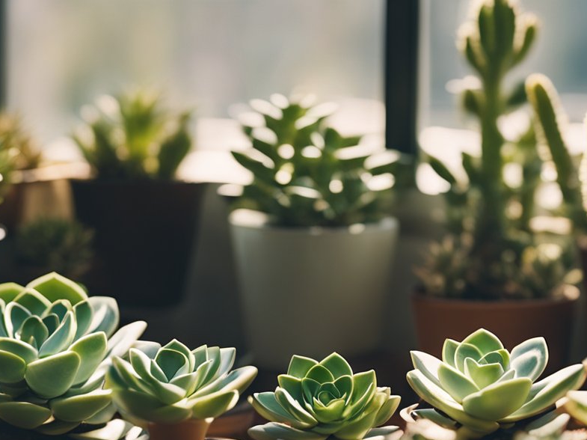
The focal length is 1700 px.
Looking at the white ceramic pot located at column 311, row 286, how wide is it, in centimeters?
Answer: About 12.4 centimeters, judging by the image.
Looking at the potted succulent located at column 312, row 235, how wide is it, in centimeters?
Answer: About 13.9 centimeters, judging by the image.
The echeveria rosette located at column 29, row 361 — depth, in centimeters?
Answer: Estimated at 100.5 centimeters.
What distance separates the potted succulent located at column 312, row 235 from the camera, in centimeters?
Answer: I'd estimate 139.7 centimeters.
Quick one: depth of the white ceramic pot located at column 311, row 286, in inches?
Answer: Depth: 56.1 inches.
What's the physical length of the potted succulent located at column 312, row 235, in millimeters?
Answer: My estimate is 217 millimeters.
